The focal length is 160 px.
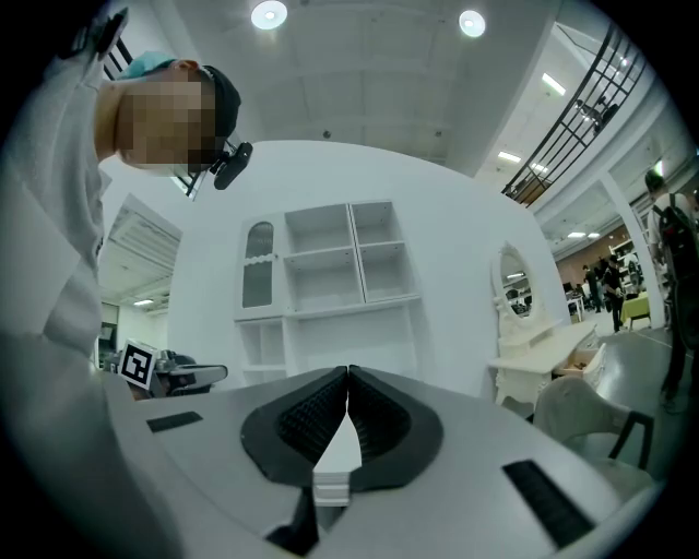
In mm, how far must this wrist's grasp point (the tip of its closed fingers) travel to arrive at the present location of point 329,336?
941

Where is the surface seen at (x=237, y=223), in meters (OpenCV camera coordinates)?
(-0.977, -0.534, 1.241)

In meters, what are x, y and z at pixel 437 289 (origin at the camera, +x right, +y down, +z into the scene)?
(0.603, 0.041, 1.045)

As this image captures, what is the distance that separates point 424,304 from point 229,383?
132.8 centimetres

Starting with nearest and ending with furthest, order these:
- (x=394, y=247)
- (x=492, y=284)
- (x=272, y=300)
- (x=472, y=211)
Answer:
(x=272, y=300) < (x=394, y=247) < (x=492, y=284) < (x=472, y=211)

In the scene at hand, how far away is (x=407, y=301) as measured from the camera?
2.814 ft

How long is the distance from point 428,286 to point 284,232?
0.991m

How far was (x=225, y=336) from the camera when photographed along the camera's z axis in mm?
971

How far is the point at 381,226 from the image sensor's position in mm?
1164

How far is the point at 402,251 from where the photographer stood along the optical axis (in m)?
0.924

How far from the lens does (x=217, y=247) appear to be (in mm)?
1183

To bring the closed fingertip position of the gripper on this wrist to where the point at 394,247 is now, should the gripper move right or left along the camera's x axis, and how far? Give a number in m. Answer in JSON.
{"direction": "right", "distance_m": 0.270}

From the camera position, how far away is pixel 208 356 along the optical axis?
92.9 cm

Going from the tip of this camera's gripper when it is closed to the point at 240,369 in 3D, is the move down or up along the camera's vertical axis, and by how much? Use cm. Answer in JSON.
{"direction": "down", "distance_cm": 38.9}

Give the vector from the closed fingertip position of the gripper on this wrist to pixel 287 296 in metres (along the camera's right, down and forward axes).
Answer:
(-0.323, 0.015, 0.752)

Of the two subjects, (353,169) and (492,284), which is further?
(353,169)

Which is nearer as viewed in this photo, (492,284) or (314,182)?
(492,284)

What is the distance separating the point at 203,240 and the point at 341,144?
175.7 centimetres

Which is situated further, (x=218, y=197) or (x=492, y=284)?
(x=218, y=197)

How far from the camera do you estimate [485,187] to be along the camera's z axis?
4.432ft

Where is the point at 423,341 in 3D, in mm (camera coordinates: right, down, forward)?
(402, 310, 824)

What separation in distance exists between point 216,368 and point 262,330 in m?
0.819

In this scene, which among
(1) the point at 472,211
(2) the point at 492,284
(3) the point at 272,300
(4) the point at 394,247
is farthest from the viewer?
(1) the point at 472,211

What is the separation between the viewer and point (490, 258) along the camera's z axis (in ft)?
3.621

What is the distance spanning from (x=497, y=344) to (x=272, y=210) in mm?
2058

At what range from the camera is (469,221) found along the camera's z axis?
1.204 metres

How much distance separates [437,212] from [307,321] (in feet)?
4.358
